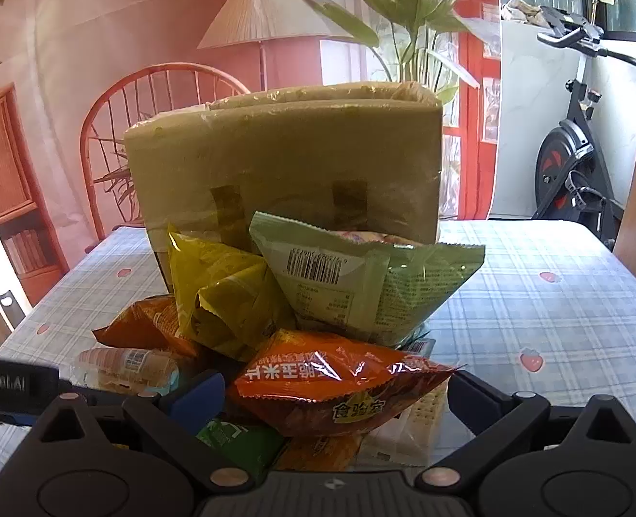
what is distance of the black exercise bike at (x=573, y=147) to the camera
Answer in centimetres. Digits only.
106.4
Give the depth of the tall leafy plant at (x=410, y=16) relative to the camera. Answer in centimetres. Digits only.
57.1
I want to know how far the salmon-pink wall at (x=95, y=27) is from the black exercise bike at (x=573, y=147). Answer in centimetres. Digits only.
149.4
